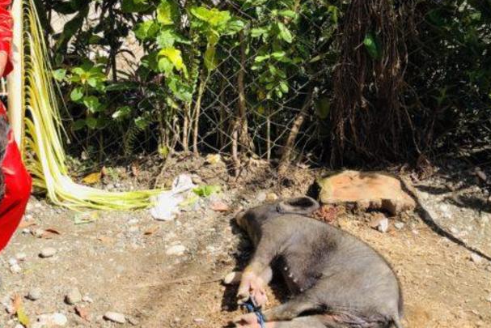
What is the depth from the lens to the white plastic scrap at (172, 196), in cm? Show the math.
Edge pixels: (152, 217), (192, 180)
True size across the line of sight: about 30.2 cm
Size in pixels = sqrt((192 - 152)^2 + (217 - 180)^2) = 54 px
Focal length: about 740 px
Distance from the camera = focal length * true size / size in pixels = 740 * 30.2 / 54 = 413.9 cm
